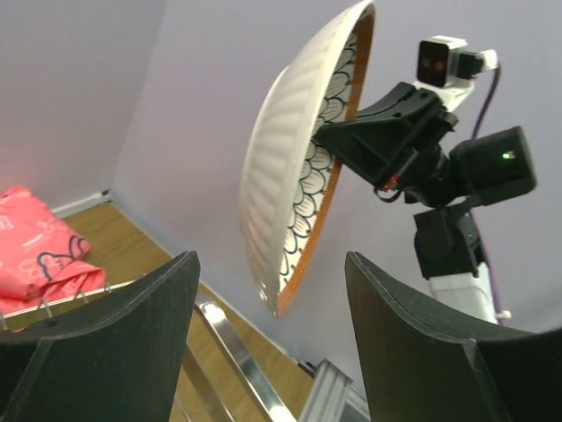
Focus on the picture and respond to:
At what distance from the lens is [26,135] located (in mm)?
657

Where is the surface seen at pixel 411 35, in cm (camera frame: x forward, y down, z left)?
(56.6, -28.5, -21.2)

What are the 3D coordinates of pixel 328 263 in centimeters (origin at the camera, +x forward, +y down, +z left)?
(78.1, 11.8, -10.6)

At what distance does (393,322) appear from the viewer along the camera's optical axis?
0.084 meters

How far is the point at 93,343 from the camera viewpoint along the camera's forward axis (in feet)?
0.232

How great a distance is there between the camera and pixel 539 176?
0.559 meters

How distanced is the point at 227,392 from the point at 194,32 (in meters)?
0.746

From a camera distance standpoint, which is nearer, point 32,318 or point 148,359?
point 148,359

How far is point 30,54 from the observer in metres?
0.567

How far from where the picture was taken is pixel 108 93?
2.490 ft

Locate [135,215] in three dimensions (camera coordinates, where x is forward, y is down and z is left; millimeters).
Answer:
(971, 13, 401)

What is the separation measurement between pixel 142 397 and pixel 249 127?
695 mm

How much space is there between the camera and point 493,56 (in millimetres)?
314

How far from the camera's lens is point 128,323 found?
0.281ft

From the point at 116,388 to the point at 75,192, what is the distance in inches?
36.93

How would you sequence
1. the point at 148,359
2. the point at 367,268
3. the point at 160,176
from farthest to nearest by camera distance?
the point at 160,176 → the point at 367,268 → the point at 148,359

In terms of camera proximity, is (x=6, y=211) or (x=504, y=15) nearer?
(x=504, y=15)

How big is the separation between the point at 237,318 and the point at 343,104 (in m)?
0.701

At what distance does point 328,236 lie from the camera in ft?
2.488

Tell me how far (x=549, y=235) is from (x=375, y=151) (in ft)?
1.497

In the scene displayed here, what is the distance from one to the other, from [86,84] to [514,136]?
0.730 meters

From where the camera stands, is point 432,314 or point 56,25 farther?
point 56,25

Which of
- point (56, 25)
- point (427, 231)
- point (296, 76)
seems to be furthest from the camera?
point (56, 25)
